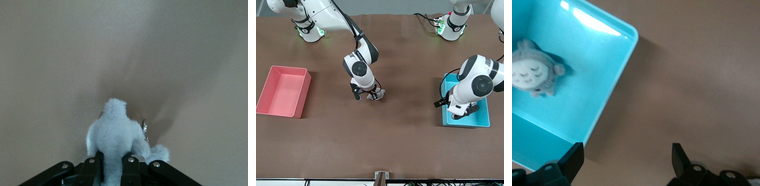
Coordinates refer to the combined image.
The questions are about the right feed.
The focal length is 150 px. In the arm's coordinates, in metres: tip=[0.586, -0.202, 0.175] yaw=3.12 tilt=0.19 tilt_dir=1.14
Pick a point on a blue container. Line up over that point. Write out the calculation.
Blue container: at (589, 58)
Where the gripper would land: (638, 101)
Gap right in the picture ≈ -0.103 m
Gap up in the picture ≈ 0.096 m
Picture right, in the arm's axes = (cos(yaw), sin(yaw)) = (cos(3.12), sin(3.12)) = (-1.000, 0.022)
Picture up, in the arm's axes = (-sin(yaw), cos(yaw)) = (-0.022, -1.000)
Move = gap right × picture right + gap up × picture up = -0.103 × (-1.000, 0.022) + 0.096 × (-0.022, -1.000) = (0.101, -0.098) m
New position = tip + move = (0.586, -0.202) + (0.101, -0.098) = (0.687, -0.300) m
Length of the move = √(0.101² + (-0.098)²) = 0.141 m
Lined up to begin with (within 0.02 m)? 0.141 ≥ 0.02, so no
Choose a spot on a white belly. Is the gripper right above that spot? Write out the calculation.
White belly: at (533, 74)
Where the gripper would land: (638, 101)
Gap right in the picture ≈ -0.192 m
Gap up in the picture ≈ 0.071 m
Picture right, in the arm's axes = (cos(yaw), sin(yaw)) = (cos(3.12), sin(3.12)) = (-1.000, 0.022)
Picture up, in the arm's axes = (-sin(yaw), cos(yaw)) = (-0.022, -1.000)
Move = gap right × picture right + gap up × picture up = -0.192 × (-1.000, 0.022) + 0.071 × (-0.022, -1.000) = (0.190, -0.075) m
New position = tip + move = (0.586, -0.202) + (0.190, -0.075) = (0.776, -0.277) m
Length of the move = √(0.190² + (-0.075)²) = 0.204 m
Lined up (within 0.02 m)? 0.204 ≥ 0.02, so no
